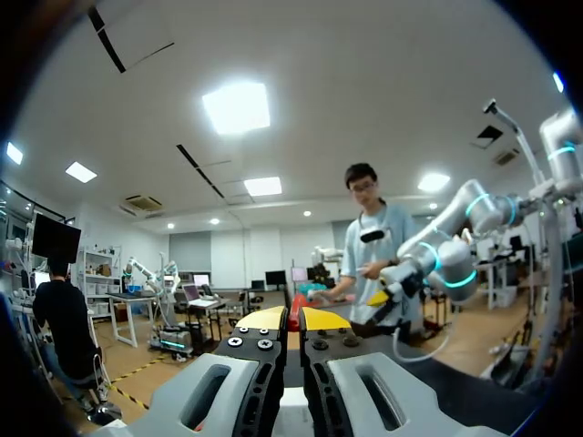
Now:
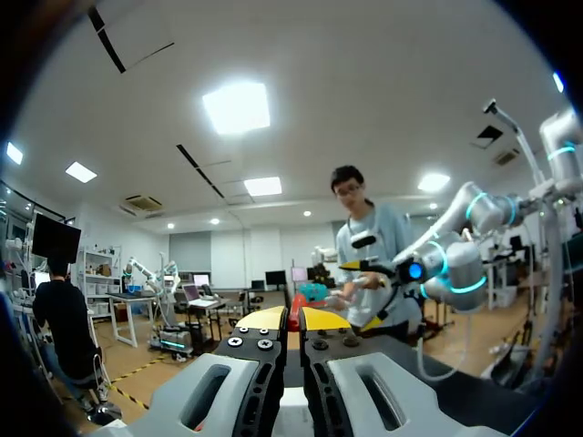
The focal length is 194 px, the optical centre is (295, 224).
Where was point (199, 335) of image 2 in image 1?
[199, 335]
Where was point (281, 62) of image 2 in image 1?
[281, 62]
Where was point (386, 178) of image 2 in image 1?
[386, 178]
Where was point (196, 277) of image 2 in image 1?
[196, 277]
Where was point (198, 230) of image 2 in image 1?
[198, 230]
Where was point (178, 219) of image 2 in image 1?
[178, 219]
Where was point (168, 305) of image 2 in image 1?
[168, 305]
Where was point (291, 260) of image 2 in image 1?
[291, 260]
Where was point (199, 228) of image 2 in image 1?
[198, 228]
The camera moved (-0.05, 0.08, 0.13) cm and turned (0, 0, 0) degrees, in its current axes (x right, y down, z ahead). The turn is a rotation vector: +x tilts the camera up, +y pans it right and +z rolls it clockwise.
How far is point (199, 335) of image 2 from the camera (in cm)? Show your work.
In image 1: (199, 335)
Lens distortion: too large to triangulate
Depth ≈ 209.7 cm
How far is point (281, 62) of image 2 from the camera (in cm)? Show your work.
In image 1: (281, 62)
Lens distortion: too large to triangulate
Depth ≈ 115.1 cm
